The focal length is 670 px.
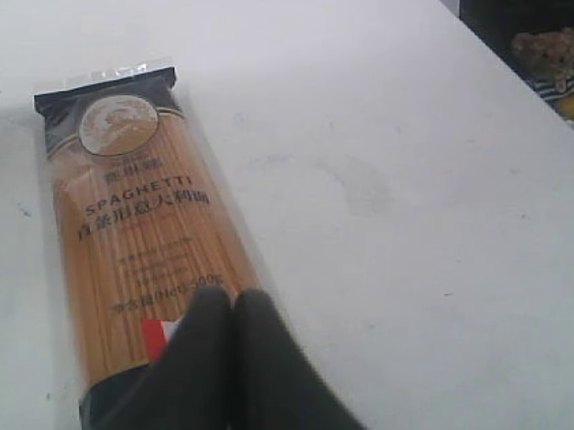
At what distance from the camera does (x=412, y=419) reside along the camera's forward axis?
289mm

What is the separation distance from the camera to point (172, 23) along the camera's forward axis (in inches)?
22.96

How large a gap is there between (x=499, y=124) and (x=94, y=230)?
10.47 inches

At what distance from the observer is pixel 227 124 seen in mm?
458

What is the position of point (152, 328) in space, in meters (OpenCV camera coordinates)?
(-0.058, 0.049, 0.291)

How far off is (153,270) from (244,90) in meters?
0.214

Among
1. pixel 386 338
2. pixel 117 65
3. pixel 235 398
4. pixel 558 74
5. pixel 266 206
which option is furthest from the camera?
pixel 558 74

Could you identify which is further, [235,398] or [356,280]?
[356,280]

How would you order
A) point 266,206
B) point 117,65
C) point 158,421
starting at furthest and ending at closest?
1. point 117,65
2. point 266,206
3. point 158,421

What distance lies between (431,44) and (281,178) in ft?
0.665

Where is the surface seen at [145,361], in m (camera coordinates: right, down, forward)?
(-0.059, 0.060, 0.279)

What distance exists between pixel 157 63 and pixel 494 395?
0.337 meters

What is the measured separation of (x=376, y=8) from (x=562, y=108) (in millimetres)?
1060

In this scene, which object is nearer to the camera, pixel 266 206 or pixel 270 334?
pixel 270 334

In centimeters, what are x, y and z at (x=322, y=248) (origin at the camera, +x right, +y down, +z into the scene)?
(1.9, 1.8, 36.4)

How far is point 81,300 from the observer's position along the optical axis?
31.5cm

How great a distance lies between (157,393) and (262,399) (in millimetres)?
13

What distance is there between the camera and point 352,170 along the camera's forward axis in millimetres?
414

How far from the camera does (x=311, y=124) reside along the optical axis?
0.453m

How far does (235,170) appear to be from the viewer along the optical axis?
418 millimetres

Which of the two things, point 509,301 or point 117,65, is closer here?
point 509,301

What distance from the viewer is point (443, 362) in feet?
1.016

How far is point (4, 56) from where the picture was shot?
0.552 meters
